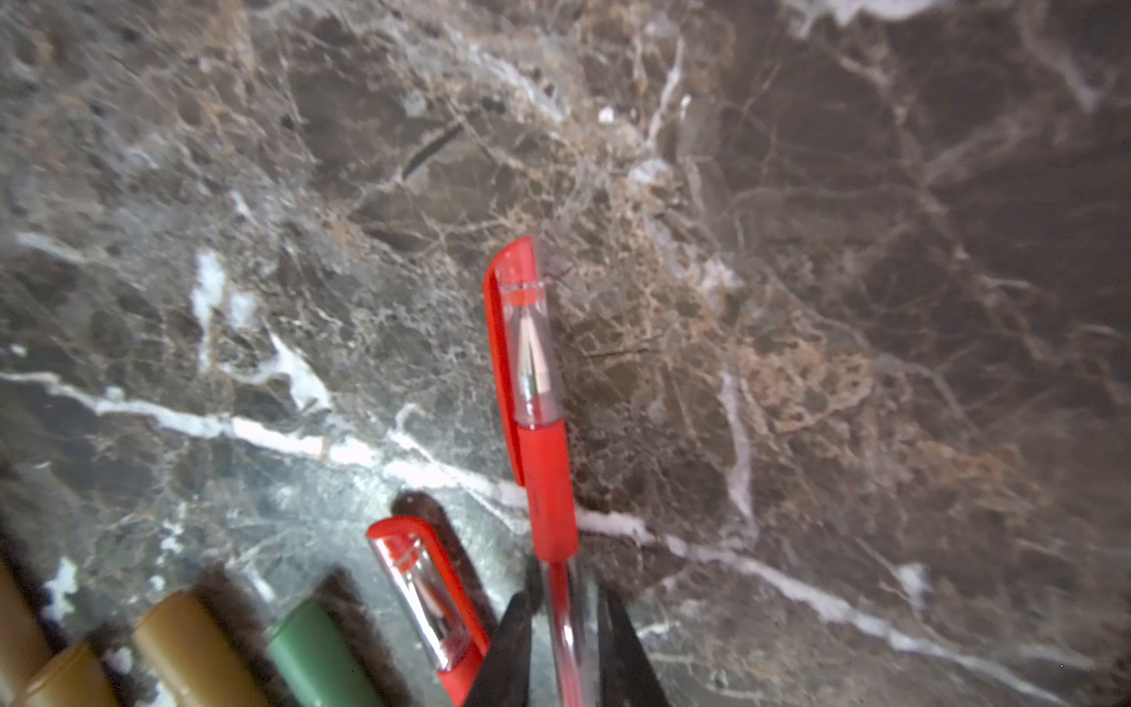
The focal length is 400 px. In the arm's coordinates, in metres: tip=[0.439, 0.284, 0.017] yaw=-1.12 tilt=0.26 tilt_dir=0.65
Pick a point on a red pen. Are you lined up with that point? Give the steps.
Red pen: pixel (410, 553)
Spot straight below the gripper: (562, 580)
Offset right in the picture ~ -0.036 m
Offset up in the picture ~ 0.005 m
Picture right, in the arm's axes = (cos(yaw), sin(yaw)) = (cos(-1.12), sin(-1.12)) = (0.436, -0.900)
Picture up, in the arm's axes = (-sin(yaw), cos(yaw)) = (0.900, 0.436)
Move = offset right * picture right + offset up * picture up = -0.036 * (0.436, -0.900) + 0.005 * (0.900, 0.436) = (-0.011, 0.035) m
Goal = tip + move = (0.439, 0.284) + (-0.011, 0.035) = (0.428, 0.319) m
Length of the move = sqrt((-0.011)**2 + 0.035**2) = 0.037 m
Lined up (within 0.02 m)? 0.037 >= 0.02, so no
